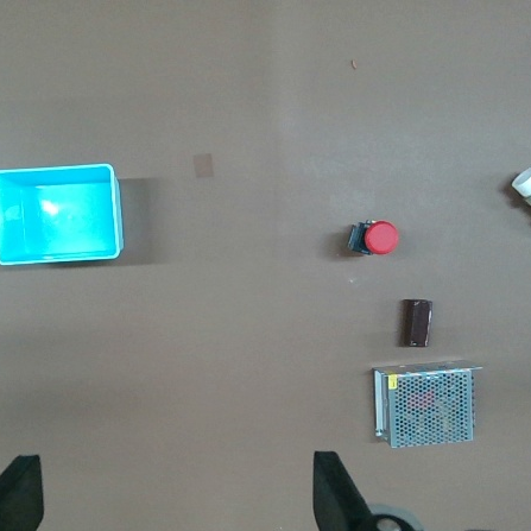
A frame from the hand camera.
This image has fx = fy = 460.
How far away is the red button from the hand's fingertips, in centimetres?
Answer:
43.7 centimeters
